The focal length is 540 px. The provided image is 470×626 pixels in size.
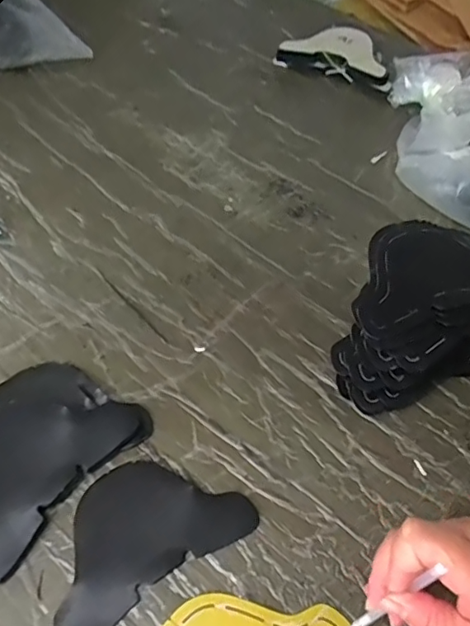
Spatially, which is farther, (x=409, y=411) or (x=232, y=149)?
(x=232, y=149)

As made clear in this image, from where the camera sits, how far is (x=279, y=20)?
2.431 ft

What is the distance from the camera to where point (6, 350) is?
0.455 meters

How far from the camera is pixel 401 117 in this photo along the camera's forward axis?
2.053 ft

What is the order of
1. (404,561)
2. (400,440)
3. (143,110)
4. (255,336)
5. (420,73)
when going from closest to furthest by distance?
(404,561)
(400,440)
(255,336)
(420,73)
(143,110)

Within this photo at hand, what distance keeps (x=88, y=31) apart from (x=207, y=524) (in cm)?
64.4

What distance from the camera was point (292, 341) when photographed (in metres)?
0.460

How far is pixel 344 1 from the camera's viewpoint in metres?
0.821

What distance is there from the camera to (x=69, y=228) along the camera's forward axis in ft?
1.768

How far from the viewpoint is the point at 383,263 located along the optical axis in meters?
0.403

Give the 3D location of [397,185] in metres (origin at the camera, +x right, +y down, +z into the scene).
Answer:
(0.171, -0.133, 0.570)

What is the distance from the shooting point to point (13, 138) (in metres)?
0.619

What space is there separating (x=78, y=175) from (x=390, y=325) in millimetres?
376

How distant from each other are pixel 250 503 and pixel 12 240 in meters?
0.334

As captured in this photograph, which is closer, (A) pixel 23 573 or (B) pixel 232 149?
(A) pixel 23 573

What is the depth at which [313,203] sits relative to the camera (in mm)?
562

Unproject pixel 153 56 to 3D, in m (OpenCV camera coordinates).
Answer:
(-0.100, -0.319, 0.707)

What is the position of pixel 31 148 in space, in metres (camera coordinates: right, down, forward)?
(-0.218, -0.177, 0.611)

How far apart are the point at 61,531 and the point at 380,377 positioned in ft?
0.817

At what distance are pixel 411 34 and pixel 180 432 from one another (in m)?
0.641

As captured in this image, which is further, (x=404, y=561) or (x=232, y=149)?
(x=232, y=149)

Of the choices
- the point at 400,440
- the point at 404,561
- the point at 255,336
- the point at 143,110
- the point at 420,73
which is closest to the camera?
the point at 404,561
